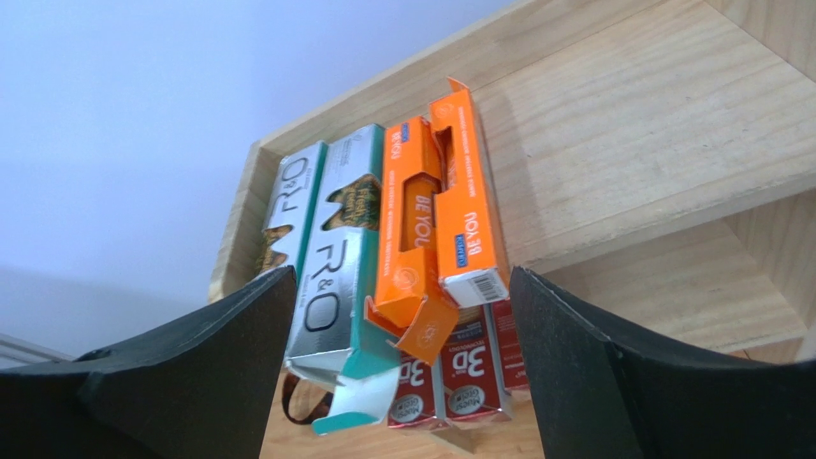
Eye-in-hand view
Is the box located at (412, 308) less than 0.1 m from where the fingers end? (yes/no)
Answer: Yes.
